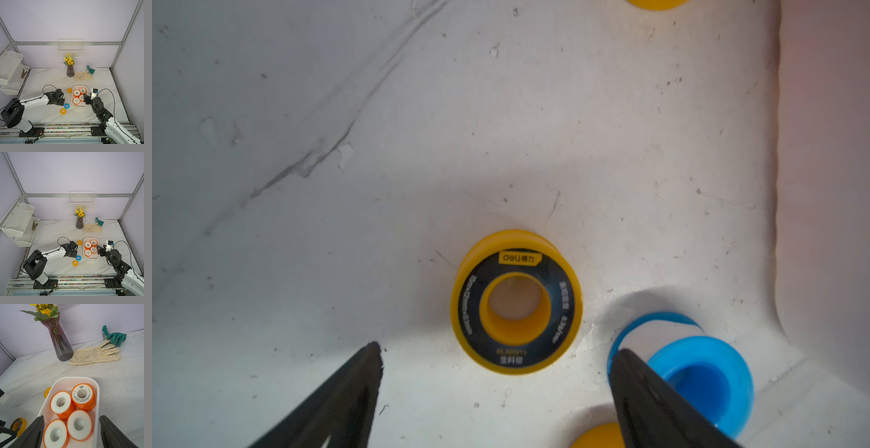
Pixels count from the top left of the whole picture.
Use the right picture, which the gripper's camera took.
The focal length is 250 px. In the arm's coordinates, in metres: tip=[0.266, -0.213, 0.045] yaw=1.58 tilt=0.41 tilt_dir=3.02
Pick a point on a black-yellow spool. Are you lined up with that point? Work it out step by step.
Black-yellow spool: at (516, 303)
Going straight down, the gripper lands at: (504, 349)
Offset right in the picture ≈ 0.006 m
Offset up in the picture ≈ 0.012 m
Picture right, in the arm's axes = (cos(yaw), sin(yaw)) = (cos(1.58), sin(1.58)) = (-0.009, 1.000)
Picture up, in the arm's axes = (-sin(yaw), cos(yaw)) = (-1.000, -0.009)
Move = offset right · picture right + offset up · picture up = 0.006 · (-0.009, 1.000) + 0.012 · (-1.000, -0.009) = (-0.012, 0.006) m
Target = tip + move = (0.266, -0.213) + (-0.012, 0.006) = (0.254, -0.207) m
Distance to move = √((-0.012)² + 0.006²) = 0.013 m
Lined up (within 0.02 m)? 0.013 < 0.02, so yes
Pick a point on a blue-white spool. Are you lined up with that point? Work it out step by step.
Blue-white spool: at (703, 376)
Going straight down, the gripper lands at: (504, 349)
Offset right in the picture ≈ 0.094 m
Offset up in the picture ≈ -0.020 m
Picture right, in the arm's axes = (cos(yaw), sin(yaw)) = (cos(1.58), sin(1.58)) = (-0.009, 1.000)
Picture up, in the arm's axes = (-sin(yaw), cos(yaw)) = (-1.000, -0.009)
Move = offset right · picture right + offset up · picture up = 0.094 · (-0.009, 1.000) + (-0.020) · (-1.000, -0.009) = (0.019, 0.094) m
Target = tip + move = (0.266, -0.213) + (0.019, 0.094) = (0.285, -0.119) m
Distance to move = √(0.019² + 0.094²) = 0.096 m
Lined up (within 0.02 m)? 0.096 ≥ 0.02, so no
